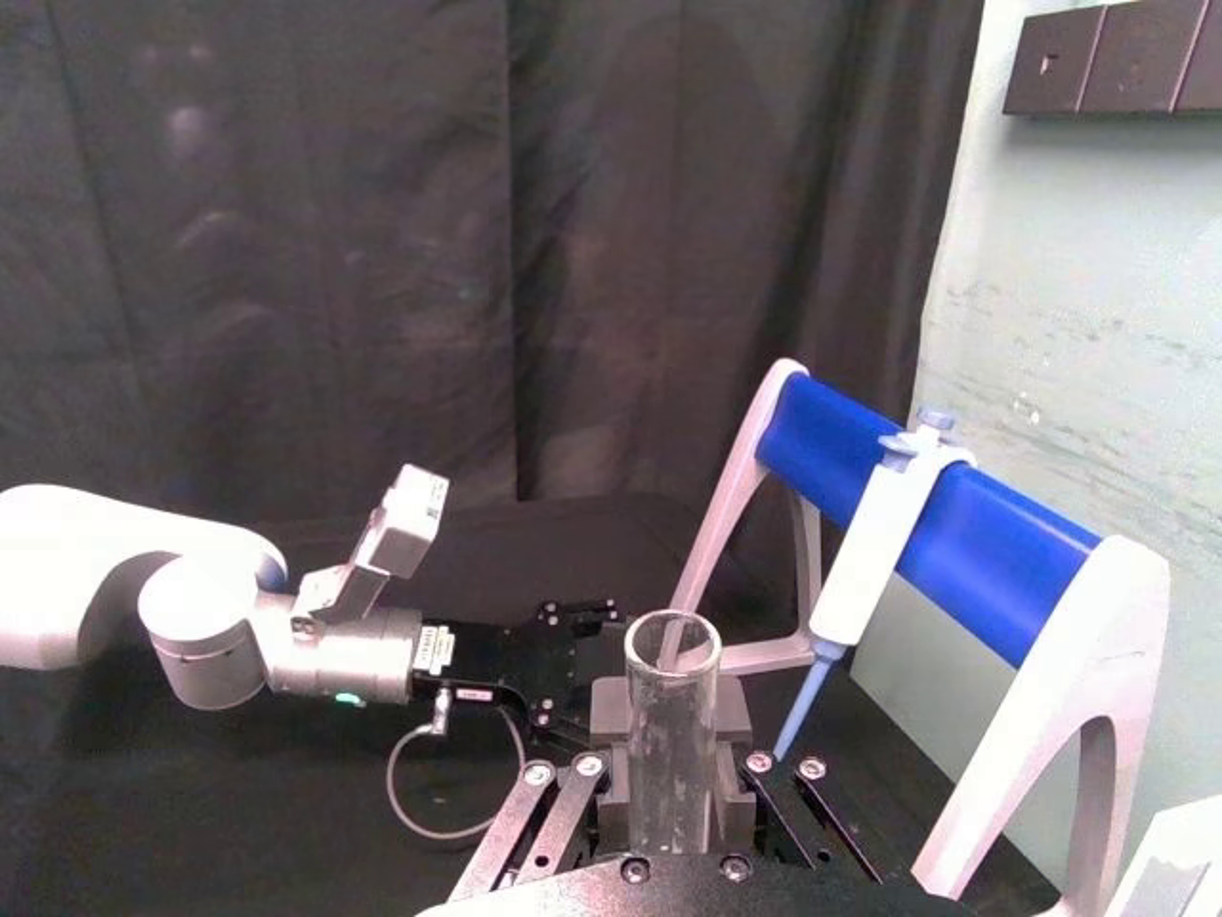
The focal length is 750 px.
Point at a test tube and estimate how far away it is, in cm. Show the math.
Position in the image: (673, 648)
Edges: (631, 731), (715, 731)
Size in pixels = 715 − 631 = 84 px
True size ≈ 1.5 cm
Distance = focal length × true size / size in pixels = 750 × 1.5 / 84 = 13.4 cm
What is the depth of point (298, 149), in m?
0.686
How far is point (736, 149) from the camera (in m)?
0.812
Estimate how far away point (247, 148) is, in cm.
67.6
